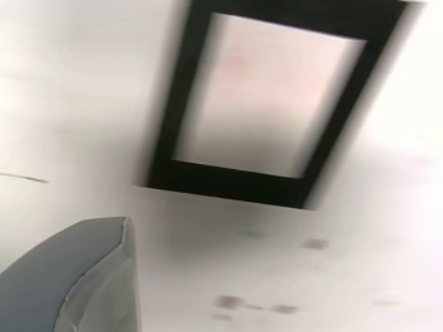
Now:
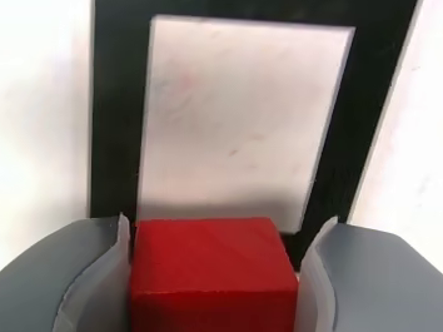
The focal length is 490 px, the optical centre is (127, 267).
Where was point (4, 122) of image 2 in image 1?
[101, 75]
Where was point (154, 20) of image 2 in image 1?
[215, 15]
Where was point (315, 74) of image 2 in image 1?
[322, 66]
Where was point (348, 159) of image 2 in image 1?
[334, 127]
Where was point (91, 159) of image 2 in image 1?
[158, 109]
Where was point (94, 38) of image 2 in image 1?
[176, 24]
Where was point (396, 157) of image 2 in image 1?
[366, 129]
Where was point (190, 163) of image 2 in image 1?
[226, 118]
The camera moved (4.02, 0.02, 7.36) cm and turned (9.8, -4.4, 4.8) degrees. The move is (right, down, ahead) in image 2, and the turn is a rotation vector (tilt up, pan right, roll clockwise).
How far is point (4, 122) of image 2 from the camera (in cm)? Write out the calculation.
Same point in image 1: (101, 75)
Lens distortion: small
Corrected for the turn = (101, 75) rotated by (-9.8, 4.4, -4.8) degrees = (127, 168)
Shift in x = 127 − 4 = 123 px
Pixels from centre = 127 − 127 = 0 px
Depth = (focal length × move right − pixels from centre × move ahead) / shift = (490 × 4.02 − 0 × 7.36) / 123 = (1969.8 − 0) / 123 = 1969.8 / 123 = 16.0 cm
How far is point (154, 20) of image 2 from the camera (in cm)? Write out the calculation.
Same point in image 1: (215, 15)
Lens distortion: small
Corrected for the turn = (215, 15) rotated by (-9.8, 4.4, -4.8) degrees = (230, 103)
Shift in y = 103 − 20 = 83 px
Pixels from centre = 103 − 267 = -164 px
Depth = (focal length × move down − pixels from centre × move ahead) / shift = (490 × 0.02 − (-164) × 7.36) / 83 = (9.8 − (-1207.04)) / 83 = 1216.84 / 83 = 14.7 cm
